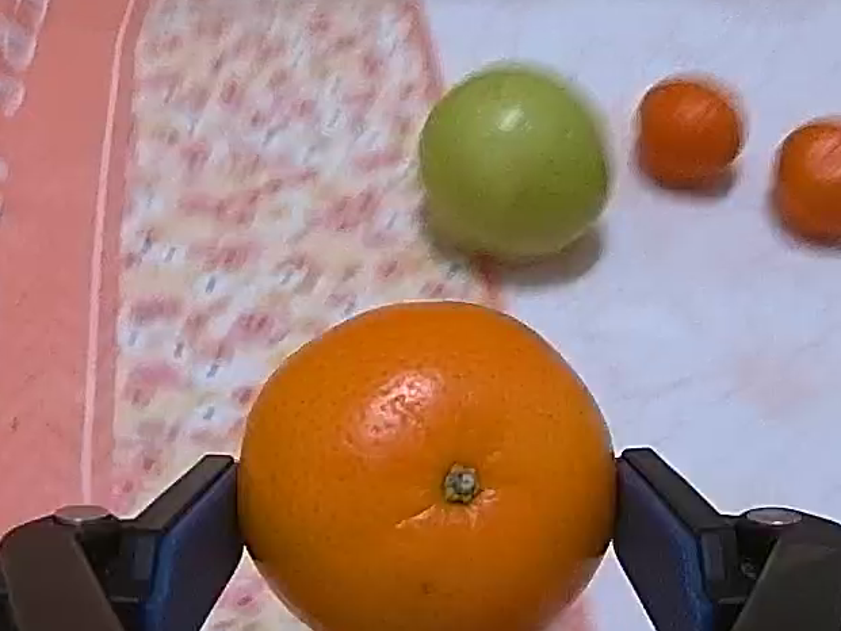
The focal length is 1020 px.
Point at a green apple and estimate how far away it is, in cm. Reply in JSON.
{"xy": [516, 172], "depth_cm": 26.9}
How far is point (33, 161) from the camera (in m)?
0.316
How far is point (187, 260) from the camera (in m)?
0.291
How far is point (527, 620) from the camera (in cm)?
13.3
